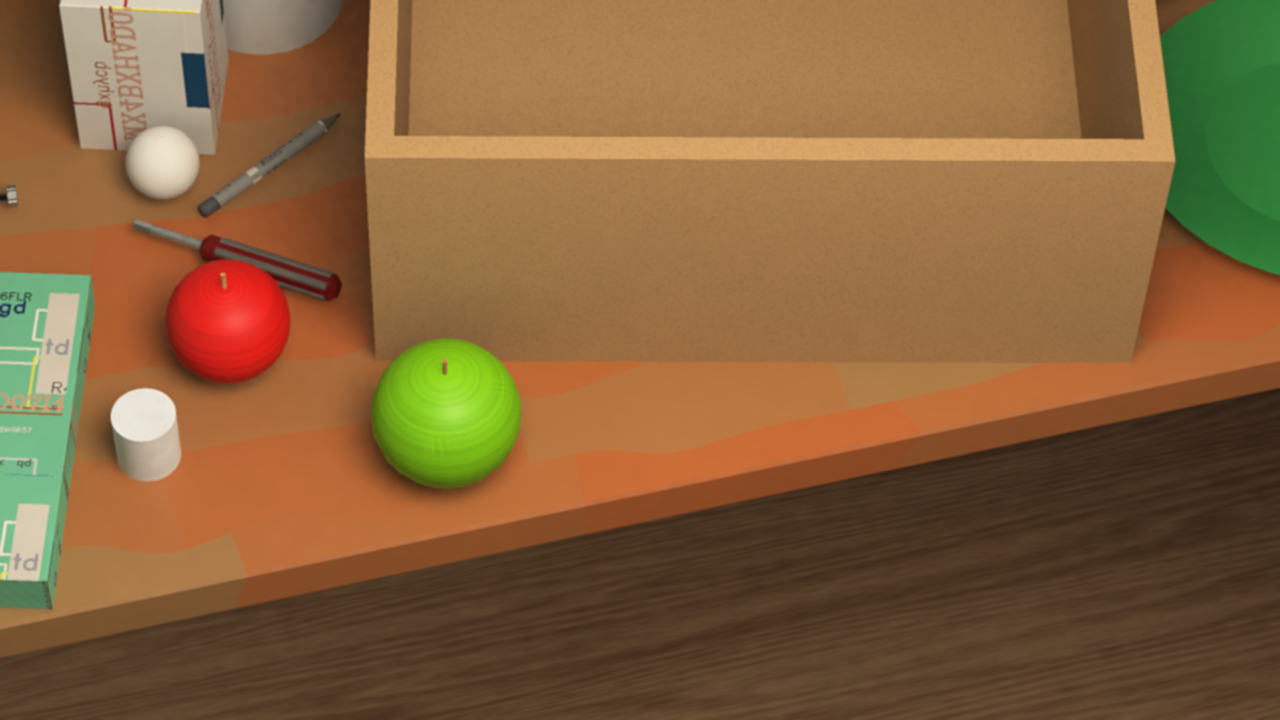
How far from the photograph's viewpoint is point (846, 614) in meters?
2.930

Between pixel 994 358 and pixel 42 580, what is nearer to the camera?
pixel 42 580

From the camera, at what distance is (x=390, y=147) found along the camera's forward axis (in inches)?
73.16

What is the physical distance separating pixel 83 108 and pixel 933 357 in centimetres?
47.8

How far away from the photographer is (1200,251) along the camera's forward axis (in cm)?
204.8

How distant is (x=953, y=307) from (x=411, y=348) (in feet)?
0.927

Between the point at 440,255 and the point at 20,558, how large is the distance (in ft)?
0.853

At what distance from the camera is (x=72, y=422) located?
1.940 m

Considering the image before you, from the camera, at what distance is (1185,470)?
3.018 meters

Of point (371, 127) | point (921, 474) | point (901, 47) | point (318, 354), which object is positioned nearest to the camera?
point (371, 127)

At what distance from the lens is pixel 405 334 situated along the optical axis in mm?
1973

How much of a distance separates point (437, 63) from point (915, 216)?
0.342 metres

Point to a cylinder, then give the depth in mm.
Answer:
[146, 434], 1916 mm

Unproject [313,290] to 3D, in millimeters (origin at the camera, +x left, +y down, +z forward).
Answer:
(173, -37, 2004)

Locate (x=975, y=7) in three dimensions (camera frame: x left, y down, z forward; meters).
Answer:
(-0.191, -0.200, 2.144)

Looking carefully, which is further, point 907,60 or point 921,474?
point 921,474

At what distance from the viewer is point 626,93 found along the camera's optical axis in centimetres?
210.0

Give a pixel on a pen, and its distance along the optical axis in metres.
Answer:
[265,166], 2.057 metres

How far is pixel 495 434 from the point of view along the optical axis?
1.903 meters
